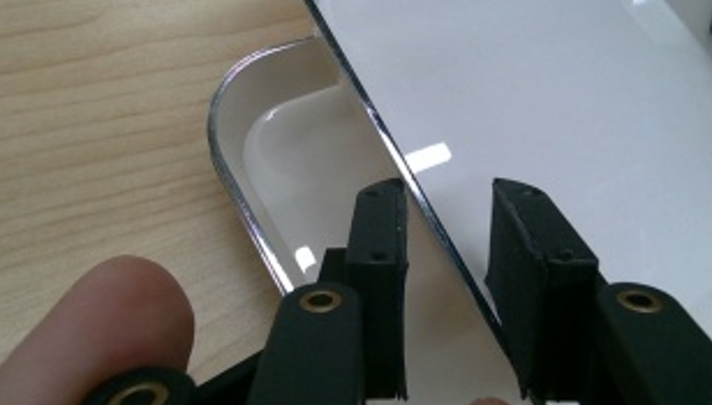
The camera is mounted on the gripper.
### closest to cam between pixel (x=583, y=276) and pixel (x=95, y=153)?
pixel (x=583, y=276)

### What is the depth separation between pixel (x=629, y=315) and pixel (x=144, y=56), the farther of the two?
11.5 cm

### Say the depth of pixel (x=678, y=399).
4.8 cm

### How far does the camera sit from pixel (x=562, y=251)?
7.0 cm

